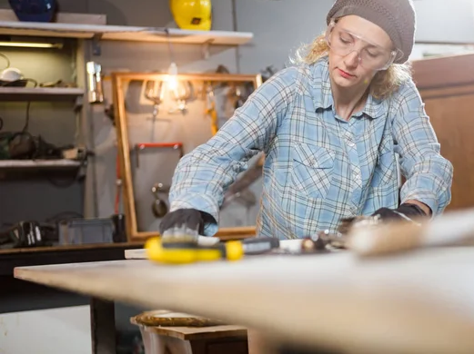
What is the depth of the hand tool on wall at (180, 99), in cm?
459.4
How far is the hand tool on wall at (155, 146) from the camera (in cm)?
452.0
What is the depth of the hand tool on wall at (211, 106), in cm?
467.6
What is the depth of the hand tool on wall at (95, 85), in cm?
434.0
